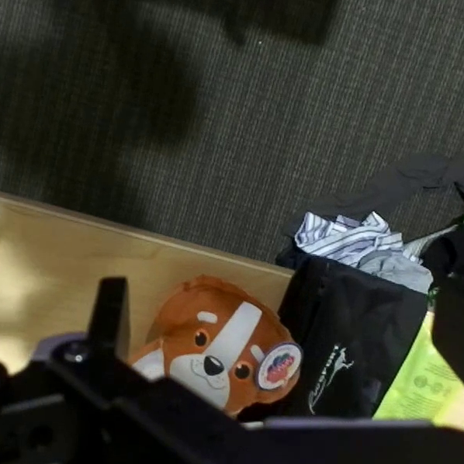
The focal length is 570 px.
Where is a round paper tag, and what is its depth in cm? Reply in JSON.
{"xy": [281, 362], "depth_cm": 36.1}
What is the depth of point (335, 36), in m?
1.150
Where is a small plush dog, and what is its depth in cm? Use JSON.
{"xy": [223, 347], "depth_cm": 36.1}
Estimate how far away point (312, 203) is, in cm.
122.2
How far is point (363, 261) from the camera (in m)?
1.119
